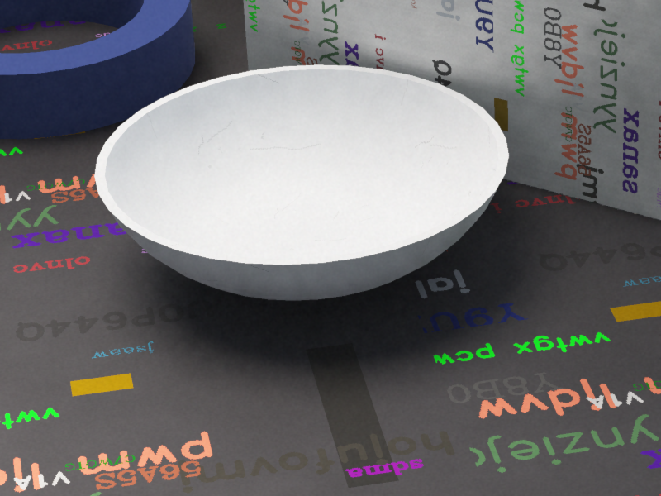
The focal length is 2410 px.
How far off is the spot at pixel (449, 204) from the bowl at (302, 178)?
=> Roughly 56 millimetres in a straight line.
What's the depth of the bowl at (302, 178) in this frame?
=> It's 763 millimetres away.
The spot at pixel (449, 204) — depth?
=> 732 millimetres.
depth of the spot at pixel (243, 236)
=> About 736 millimetres.
Could you tell me how far apart the spot at pixel (243, 236) and the spot at pixel (239, 119) really are?
=> It's about 50 millimetres.
Estimate how far from the lens the spot at pixel (346, 132) is.
=> The spot at pixel (346, 132) sits about 768 millimetres away.
